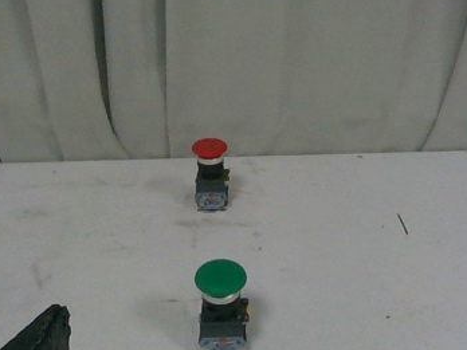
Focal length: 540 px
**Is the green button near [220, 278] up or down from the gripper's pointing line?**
Down

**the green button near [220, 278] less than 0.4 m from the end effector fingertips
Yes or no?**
Yes

